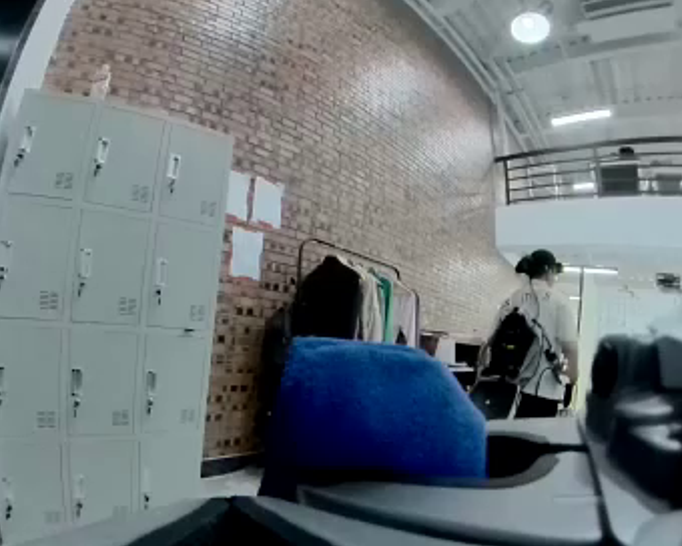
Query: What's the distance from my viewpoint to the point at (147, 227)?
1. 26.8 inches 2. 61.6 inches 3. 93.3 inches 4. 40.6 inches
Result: 4
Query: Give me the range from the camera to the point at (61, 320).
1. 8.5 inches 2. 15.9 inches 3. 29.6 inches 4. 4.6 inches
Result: 3
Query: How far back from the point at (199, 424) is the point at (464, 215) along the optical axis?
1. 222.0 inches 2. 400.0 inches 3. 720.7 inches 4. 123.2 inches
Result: 4
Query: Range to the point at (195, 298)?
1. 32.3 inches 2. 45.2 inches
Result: 2
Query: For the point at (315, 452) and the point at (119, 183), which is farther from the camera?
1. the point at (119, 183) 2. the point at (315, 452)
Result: 1
